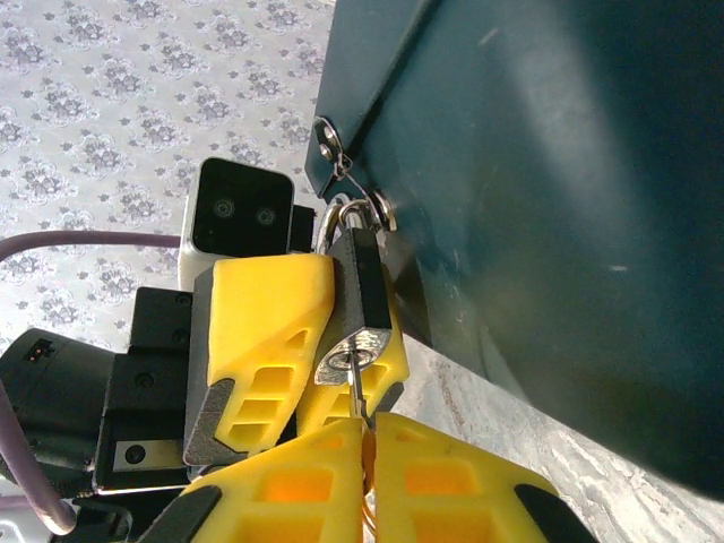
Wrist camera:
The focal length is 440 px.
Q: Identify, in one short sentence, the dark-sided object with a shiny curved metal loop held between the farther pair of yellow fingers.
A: It is a padlock.
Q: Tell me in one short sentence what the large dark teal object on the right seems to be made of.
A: It seems to be made of painted metal.
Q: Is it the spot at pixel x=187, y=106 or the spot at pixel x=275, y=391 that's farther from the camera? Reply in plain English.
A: It's the spot at pixel x=187, y=106.
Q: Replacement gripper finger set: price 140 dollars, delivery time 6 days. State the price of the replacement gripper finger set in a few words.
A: 140 dollars
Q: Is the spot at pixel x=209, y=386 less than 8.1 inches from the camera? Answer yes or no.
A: Yes
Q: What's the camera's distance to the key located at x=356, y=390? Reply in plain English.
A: Somewhere near 4.3 inches.
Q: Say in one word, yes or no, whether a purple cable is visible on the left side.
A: Yes
